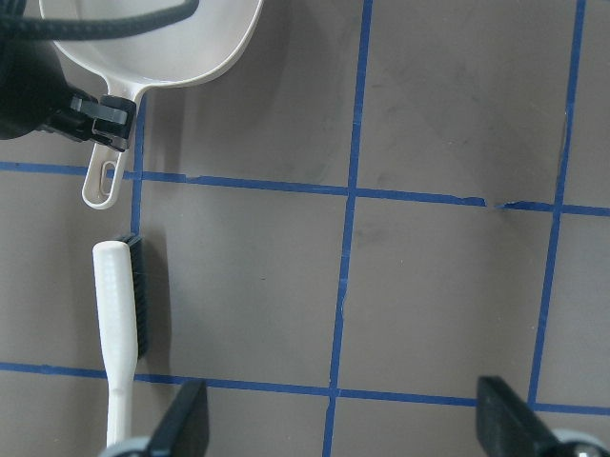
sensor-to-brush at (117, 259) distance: 45.3 centimetres
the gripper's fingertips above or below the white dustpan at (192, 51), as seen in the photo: below
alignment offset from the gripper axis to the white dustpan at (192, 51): left 14.1 centimetres / up 22.3 centimetres
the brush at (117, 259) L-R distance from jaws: left 20.8 centimetres
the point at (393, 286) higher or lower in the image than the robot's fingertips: higher
